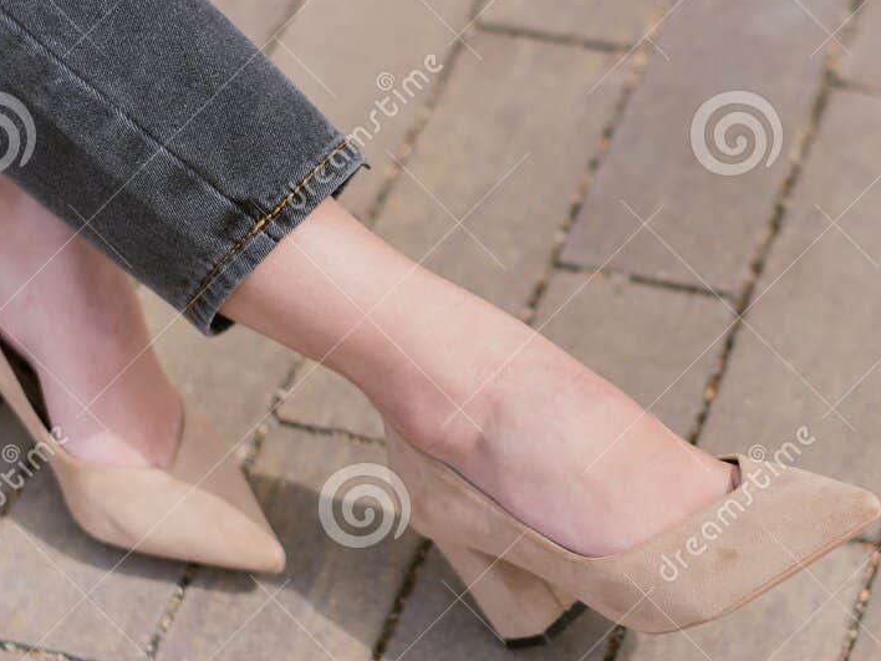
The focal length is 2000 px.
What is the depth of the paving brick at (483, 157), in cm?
235.9
